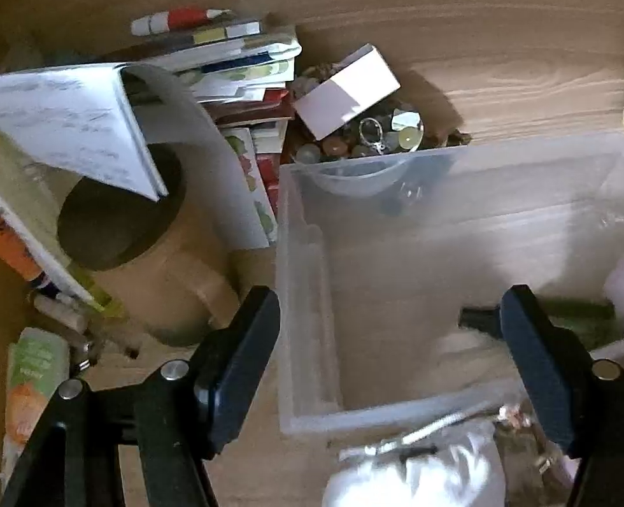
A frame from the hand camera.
Give the depth of the surface at (123, 37) relative to the camera. Use centimetres.
26.9 centimetres.
What is the depth value of the surface at (522, 332)? Use centimetres.
9.0 centimetres.
Depth-wise, how much farther is the surface at (537, 127) than the surface at (556, 467)? Use centimetres.
18.6 centimetres.
how far away is the surface at (368, 14) from the camera in this shot
Use centimetres.
26.8 centimetres.
Find the distance between the surface at (365, 401) and the camera. Use centimetres.
22.6 centimetres.
Estimate depth: the surface at (295, 184). Use centimetres.
24.5 centimetres.
What's the distance between the surface at (123, 37) and the surface at (295, 184)? Use centimetres.
20.5 centimetres.
